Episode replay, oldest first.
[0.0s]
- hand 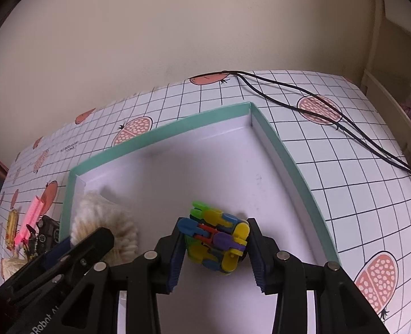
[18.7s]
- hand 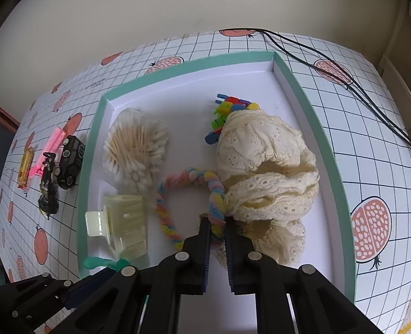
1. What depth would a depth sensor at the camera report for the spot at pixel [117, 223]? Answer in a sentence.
The photo places the spot at pixel [117, 223] at a depth of 11.1 centimetres.
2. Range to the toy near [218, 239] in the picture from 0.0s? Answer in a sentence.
Looking through the camera, the toy near [218, 239] in the picture from 0.0s is about 9.0 centimetres away.
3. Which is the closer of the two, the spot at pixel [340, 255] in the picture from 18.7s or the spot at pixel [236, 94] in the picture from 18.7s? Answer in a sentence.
The nearer to the camera, of the spot at pixel [340, 255] in the picture from 18.7s and the spot at pixel [236, 94] in the picture from 18.7s, is the spot at pixel [340, 255] in the picture from 18.7s.
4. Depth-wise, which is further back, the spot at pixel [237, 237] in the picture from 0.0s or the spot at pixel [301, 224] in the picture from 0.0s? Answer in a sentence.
Depth comparison of the spot at pixel [237, 237] in the picture from 0.0s and the spot at pixel [301, 224] in the picture from 0.0s: the farther is the spot at pixel [301, 224] in the picture from 0.0s.
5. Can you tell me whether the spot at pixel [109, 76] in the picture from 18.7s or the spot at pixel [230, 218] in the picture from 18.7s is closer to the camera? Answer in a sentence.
Checking the spot at pixel [109, 76] in the picture from 18.7s against the spot at pixel [230, 218] in the picture from 18.7s, the one with less depth is the spot at pixel [230, 218] in the picture from 18.7s.
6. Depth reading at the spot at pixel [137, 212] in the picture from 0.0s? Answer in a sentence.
The estimated depth of the spot at pixel [137, 212] in the picture from 0.0s from the camera is 15.3 centimetres.
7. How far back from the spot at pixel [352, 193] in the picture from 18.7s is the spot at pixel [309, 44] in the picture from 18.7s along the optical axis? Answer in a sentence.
The front-to-back separation from the spot at pixel [352, 193] in the picture from 18.7s back to the spot at pixel [309, 44] in the picture from 18.7s is 8.5 centimetres.
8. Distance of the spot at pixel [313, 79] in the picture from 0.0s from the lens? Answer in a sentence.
The spot at pixel [313, 79] in the picture from 0.0s is at a depth of 22.2 centimetres.
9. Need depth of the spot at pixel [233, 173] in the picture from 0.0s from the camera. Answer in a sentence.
The range from the camera to the spot at pixel [233, 173] in the picture from 0.0s is 15.6 centimetres.
